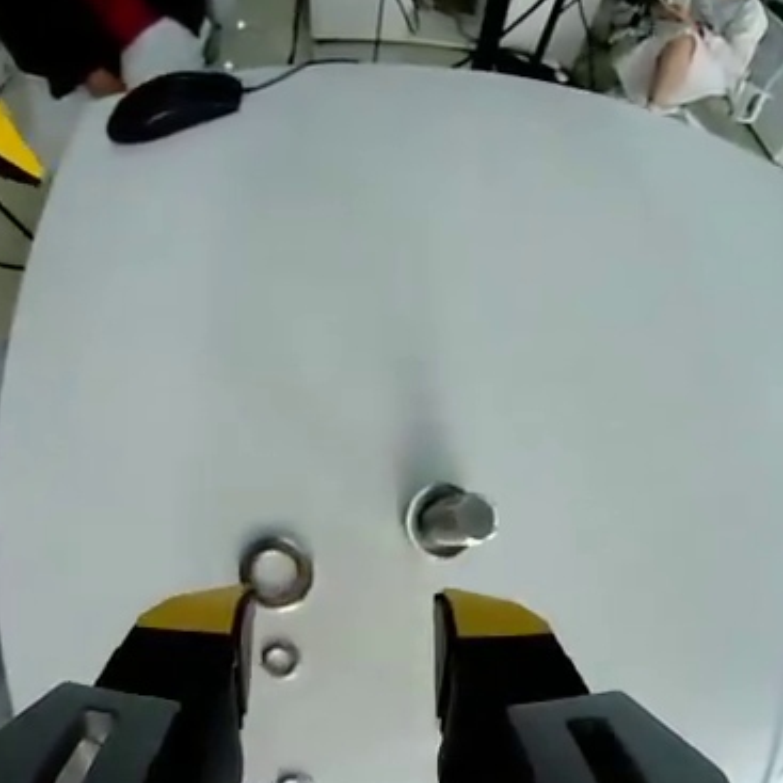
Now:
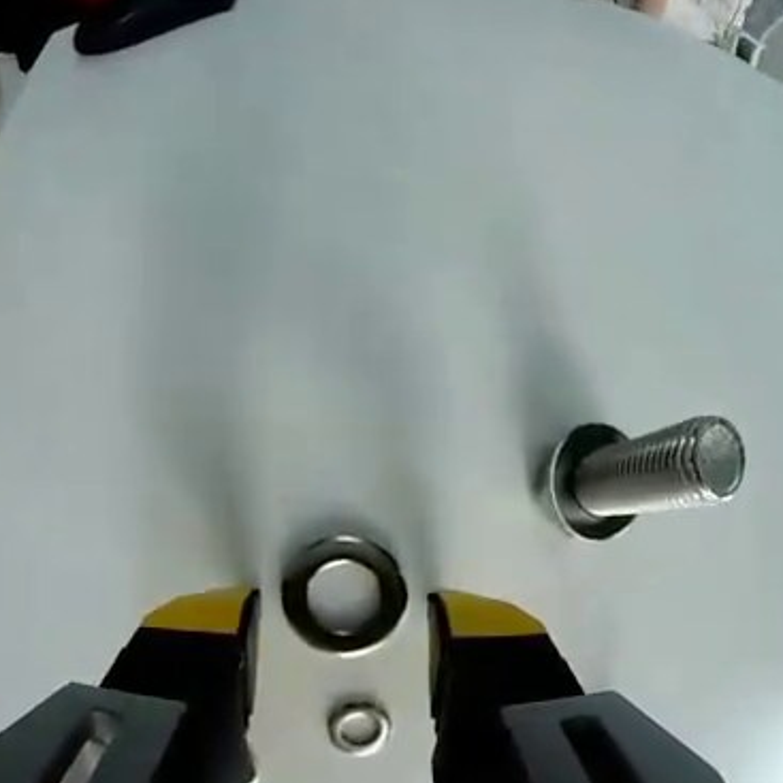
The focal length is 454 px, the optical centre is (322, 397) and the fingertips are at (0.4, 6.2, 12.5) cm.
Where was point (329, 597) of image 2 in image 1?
[266, 574]
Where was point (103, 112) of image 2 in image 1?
[134, 208]
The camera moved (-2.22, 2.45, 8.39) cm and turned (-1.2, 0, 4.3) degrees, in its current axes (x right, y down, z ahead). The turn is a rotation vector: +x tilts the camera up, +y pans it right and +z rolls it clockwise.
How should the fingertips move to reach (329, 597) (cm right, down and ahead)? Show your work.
Match in image 1: (266, 574)
Lens distortion: small
Corrected for the turn = (266, 574) rotated by (1.2, 0, -4.3) degrees = (279, 567)
Shift in x = 279 - 329 = -50 px
Pixels from centre = 279 - 322 = -43 px
Depth = (focal length * move right - pixels from centre * move ahead) / shift = (454 * (-2.22) - (-43) * 8.39) / (-50) = (-1007.88 - (-360.77)) / (-50) = -647.11 / (-50) = 12.9 cm
Right of the camera ~ 0.2 cm
Down from the camera ~ 6.2 cm
From the fingertips = (right, down, depth) - fingertips = (0.2, 6.2, 12.9) - (0.4, 6.2, 12.5) = (-0.2, 0.0, 0.4) cm
Between the fingers? yes
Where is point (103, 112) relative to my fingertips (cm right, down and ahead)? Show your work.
Match in image 1: (134, 208)
Lens distortion: too large to triangulate
Estimated depth ~ 18.0 cm
Right of the camera ~ -11.3 cm
Down from the camera ~ -14.8 cm
From the fingertips = (right, down, depth) - fingertips = (-11.3, -14.8, 18.0) - (0.4, 6.2, 12.5) = (-11.7, -21.0, 5.5) cm
Between the fingers? no
